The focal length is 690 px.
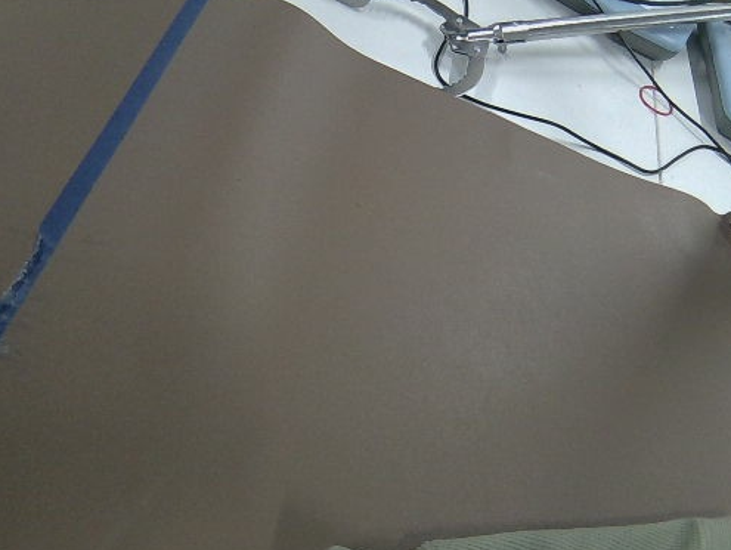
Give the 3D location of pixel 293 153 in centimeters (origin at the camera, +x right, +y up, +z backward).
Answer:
(-3.8, 6.3, -36.3)

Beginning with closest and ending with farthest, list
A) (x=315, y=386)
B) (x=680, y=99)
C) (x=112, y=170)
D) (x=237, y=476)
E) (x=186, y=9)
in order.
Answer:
1. (x=237, y=476)
2. (x=315, y=386)
3. (x=112, y=170)
4. (x=186, y=9)
5. (x=680, y=99)

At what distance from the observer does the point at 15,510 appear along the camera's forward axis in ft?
0.77

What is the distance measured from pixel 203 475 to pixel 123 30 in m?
0.24

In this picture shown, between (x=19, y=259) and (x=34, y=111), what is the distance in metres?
0.08

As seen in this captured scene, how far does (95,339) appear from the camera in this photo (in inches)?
10.84

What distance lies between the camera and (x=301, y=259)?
32.9 centimetres

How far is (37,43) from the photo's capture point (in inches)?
13.61

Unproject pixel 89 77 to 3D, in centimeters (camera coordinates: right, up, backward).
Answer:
(-13.4, 9.6, -34.5)

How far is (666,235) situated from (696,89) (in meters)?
0.42

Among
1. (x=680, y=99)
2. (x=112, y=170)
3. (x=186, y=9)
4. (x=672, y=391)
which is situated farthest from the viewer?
(x=680, y=99)

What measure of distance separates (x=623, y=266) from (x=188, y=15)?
0.944 feet

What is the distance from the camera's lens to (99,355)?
272mm

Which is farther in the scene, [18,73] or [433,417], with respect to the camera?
[18,73]

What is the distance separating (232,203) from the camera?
33.3 cm

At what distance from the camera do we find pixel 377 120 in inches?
15.66

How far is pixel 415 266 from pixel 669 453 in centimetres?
16.0

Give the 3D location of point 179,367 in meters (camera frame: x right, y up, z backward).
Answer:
(-0.075, -0.037, -0.280)

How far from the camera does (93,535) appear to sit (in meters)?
0.24

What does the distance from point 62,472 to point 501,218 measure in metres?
0.26

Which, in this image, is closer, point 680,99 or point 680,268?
point 680,268

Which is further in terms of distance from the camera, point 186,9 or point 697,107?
point 697,107

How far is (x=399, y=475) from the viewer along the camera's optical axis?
0.29 metres
